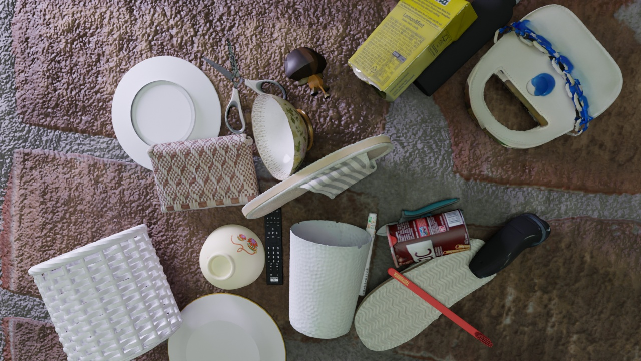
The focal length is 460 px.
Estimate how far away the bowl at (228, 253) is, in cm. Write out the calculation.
Opposite edges: (199, 257), (265, 257)
Physical size parallel to the image plane ≈ 11.6 cm
Size in the image = 265 − 199 = 66 px
Distance from the camera = focal length × physical size / size in the image = 460 × 11.6 / 66 = 80.8 cm
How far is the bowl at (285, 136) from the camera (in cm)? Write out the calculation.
Opposite edges: (281, 98), (281, 180)
Physical size parallel to the image plane ≈ 13.6 cm
Size in the image = 180 − 98 = 82 px
Distance from the camera = focal length × physical size / size in the image = 460 × 13.6 / 82 = 76.3 cm
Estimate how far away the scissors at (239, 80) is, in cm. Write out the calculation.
Opposite edges: (226, 39), (239, 134)
Physical size parallel to the image plane ≈ 16.6 cm
Size in the image = √((239 − 226)² + (134 − 39)²) = 96 px
Distance from the camera = focal length × physical size / size in the image = 460 × 16.6 / 96 = 79.5 cm
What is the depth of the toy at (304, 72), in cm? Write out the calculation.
Opposite edges: (312, 48), (312, 96)
Physical size parallel to the image plane ≈ 7.9 cm
Size in the image = 96 − 48 = 48 px
Distance from the camera = focal length × physical size / size in the image = 460 × 7.9 / 48 = 75.7 cm
